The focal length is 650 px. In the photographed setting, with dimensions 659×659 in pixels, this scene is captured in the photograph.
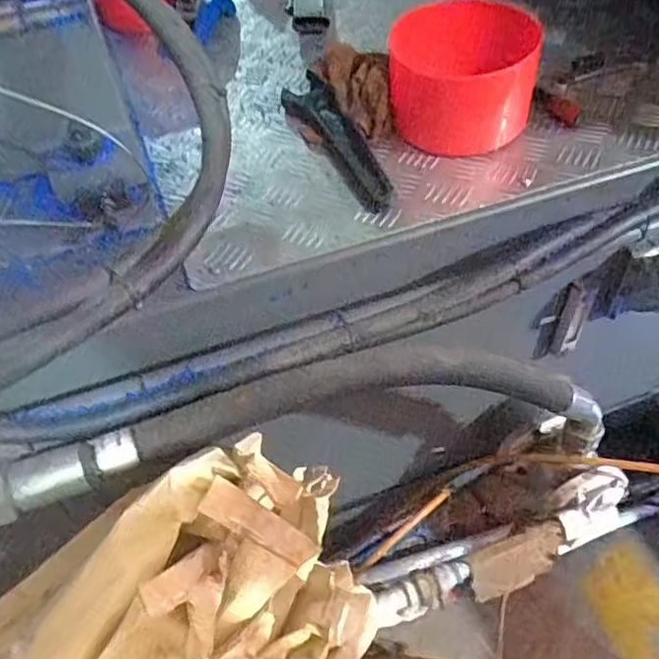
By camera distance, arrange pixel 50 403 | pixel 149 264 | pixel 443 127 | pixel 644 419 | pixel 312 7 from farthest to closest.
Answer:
pixel 644 419, pixel 312 7, pixel 443 127, pixel 50 403, pixel 149 264

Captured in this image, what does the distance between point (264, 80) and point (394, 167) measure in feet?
0.94

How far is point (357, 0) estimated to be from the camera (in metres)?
1.06

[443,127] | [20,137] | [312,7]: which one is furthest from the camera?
[312,7]

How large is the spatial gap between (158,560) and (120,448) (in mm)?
148

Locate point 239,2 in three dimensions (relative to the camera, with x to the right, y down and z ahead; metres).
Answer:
(-0.147, -0.532, 1.081)

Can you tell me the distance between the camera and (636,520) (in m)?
1.33

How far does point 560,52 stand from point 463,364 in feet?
1.82

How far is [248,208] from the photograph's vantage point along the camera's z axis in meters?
0.76

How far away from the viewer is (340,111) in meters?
0.82

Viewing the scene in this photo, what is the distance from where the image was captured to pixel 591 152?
0.77 m

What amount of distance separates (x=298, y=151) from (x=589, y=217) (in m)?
0.36

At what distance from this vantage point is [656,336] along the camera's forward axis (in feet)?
3.82

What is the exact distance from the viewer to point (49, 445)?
0.63m

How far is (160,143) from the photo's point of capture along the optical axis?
0.85m

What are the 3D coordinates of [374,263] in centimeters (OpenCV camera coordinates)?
(5.0, -7.2, 72.1)

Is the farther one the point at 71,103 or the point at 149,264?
the point at 71,103

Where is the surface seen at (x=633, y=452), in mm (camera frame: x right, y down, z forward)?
(684, 276, 1448)

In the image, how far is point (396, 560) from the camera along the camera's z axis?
1.30 m

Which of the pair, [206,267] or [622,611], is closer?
[206,267]

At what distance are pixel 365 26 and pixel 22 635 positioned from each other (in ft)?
3.06

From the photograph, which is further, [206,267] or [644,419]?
[644,419]

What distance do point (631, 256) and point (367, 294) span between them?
0.39 meters
